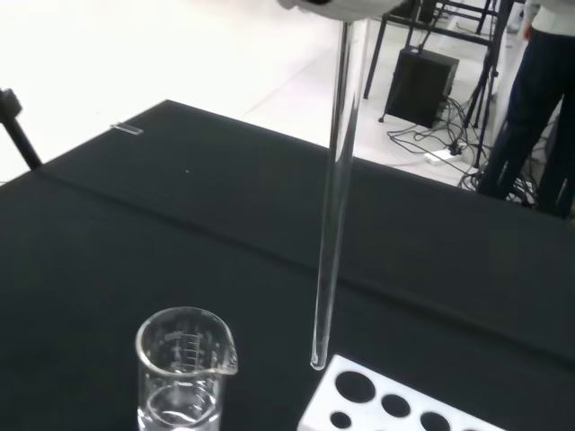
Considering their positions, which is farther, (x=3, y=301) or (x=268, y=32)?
(x=268, y=32)

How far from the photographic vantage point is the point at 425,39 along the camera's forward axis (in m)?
4.108

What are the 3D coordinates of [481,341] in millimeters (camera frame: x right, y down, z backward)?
(203, 134, -588)

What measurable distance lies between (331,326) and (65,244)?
310mm

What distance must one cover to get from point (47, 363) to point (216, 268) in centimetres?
20.3

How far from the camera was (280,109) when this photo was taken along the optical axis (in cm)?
325.7

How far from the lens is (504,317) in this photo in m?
0.628

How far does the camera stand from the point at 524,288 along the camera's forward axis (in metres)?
0.681

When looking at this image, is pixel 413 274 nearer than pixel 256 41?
Yes

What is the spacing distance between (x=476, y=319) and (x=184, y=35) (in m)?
3.900

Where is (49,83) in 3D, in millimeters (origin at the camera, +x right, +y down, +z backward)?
(-1303, -724, -3005)

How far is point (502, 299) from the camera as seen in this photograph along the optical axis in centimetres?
65.7

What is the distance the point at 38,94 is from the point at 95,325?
2.687 meters

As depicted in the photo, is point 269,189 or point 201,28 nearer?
point 269,189

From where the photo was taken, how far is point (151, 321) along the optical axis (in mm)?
406

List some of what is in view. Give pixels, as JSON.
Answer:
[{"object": "glass rod", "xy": [334, 197]}]

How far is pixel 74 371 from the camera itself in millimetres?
477

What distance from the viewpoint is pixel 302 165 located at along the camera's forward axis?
34.38 inches
